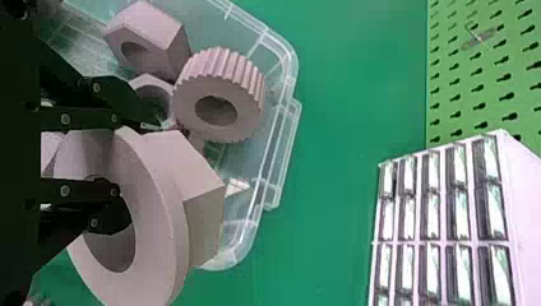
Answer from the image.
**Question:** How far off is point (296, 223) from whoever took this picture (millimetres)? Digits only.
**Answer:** 450

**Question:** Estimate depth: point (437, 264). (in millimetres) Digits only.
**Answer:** 395

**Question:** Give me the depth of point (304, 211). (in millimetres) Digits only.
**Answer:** 464

